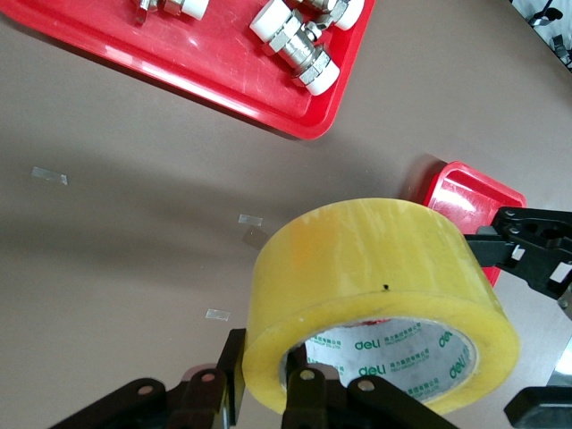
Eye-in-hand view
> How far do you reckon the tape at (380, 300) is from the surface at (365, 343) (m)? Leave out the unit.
0.093
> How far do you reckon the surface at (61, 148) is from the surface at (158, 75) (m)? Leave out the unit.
0.116
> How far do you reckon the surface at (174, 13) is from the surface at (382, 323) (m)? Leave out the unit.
0.324
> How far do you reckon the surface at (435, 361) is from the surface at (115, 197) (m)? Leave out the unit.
0.331
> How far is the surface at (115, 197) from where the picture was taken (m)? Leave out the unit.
0.360
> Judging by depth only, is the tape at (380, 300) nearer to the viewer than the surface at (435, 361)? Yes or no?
Yes
